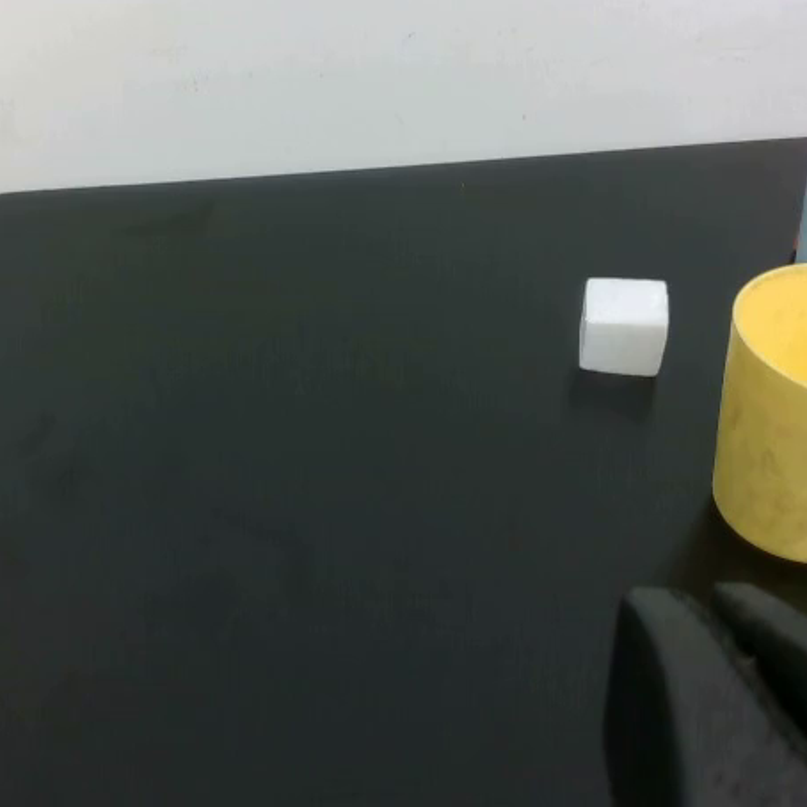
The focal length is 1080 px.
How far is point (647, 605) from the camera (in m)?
0.11
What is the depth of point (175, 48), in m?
0.59
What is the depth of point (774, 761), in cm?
8.0
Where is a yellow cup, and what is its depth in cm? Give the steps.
Position in the image: (781, 486)
Edge pixels: (781, 269), (781, 555)
Apparent span = 555 − 269 = 286 px
Physical span ≈ 10.3 cm
Depth = focal length × physical span ÷ apparent span = 1080 × 10.3 ÷ 286 = 38.9 cm
